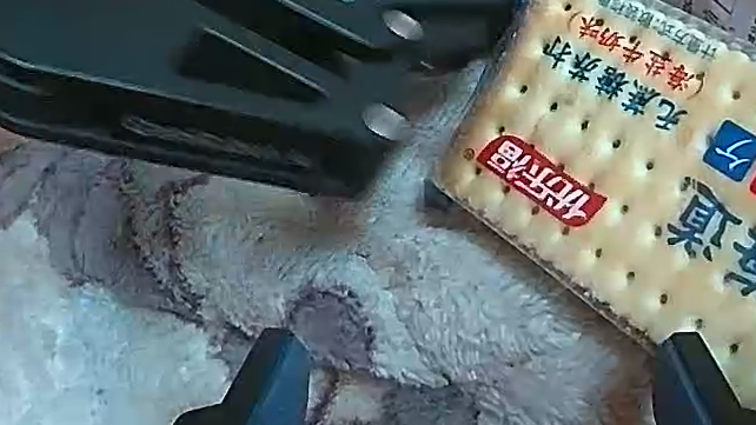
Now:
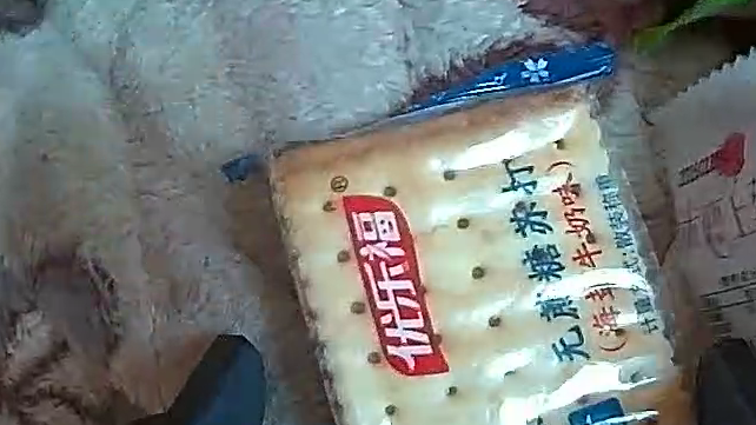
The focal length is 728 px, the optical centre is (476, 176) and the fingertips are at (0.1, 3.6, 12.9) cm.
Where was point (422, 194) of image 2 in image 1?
[518, 114]
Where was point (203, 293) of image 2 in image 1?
[422, 259]
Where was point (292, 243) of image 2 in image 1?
[473, 207]
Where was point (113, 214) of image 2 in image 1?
[331, 248]
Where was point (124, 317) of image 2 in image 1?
[369, 310]
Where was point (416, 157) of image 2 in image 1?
[500, 98]
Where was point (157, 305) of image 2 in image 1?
[390, 288]
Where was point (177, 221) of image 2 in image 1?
[382, 230]
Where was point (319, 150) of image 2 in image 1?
[453, 144]
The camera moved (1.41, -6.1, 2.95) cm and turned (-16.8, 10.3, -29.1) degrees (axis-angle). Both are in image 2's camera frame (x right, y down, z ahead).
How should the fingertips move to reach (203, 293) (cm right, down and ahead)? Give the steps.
Same point in image 1: (422, 259)
Lens distortion: large, but it mostly cancels out here
With the camera's turn undone = (422, 259) rotated by (16.8, -10.3, 29.1) degrees = (309, -21)
Disparity in y = -21 - 293 = -314 px
Pixels from centre = -21 - 176 = -197 px
Depth = (focal length × move down - pixels from centre × move ahead) / disparity = (728 × (-6.1) - (-197) × 2.95) / (-314) = (-4440.8 - (-581.15)) / (-314) = -3859.65 / (-314) = 12.3 cm
Right of the camera ≈ -4.9 cm
Down from the camera ≈ 2.1 cm
Offset = (right, down, depth) - fingertips = (-4.9, 2.1, 12.3) - (0.1, 3.6, 12.9) = (-5.0, -1.5, -0.6) cm
Between the fingers? no
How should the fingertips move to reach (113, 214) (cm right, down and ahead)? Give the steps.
Same point in image 1: (331, 248)
Lens distortion: large, but it mostly cancels out here
With the camera's turn undone = (331, 248) rotated by (16.8, -10.3, 29.1) degrees = (224, -83)
Disparity in y = -83 - 214 = -297 px
Pixels from centre = -83 - 176 = -259 px
Depth = (focal length × move down - pixels from centre × move ahead) / disparity = (728 × (-6.1) - (-259) × 2.95) / (-297) = (-4440.8 - (-764.05)) / (-297) = -3676.75 / (-297) = 12.4 cm
Right of the camera ≈ -6.8 cm
Down from the camera ≈ 0.7 cm
Offset = (right, down, depth) - fingertips = (-6.8, 0.7, 12.4) - (0.1, 3.6, 12.9) = (-6.9, -2.9, -0.5) cm
Between the fingers? no
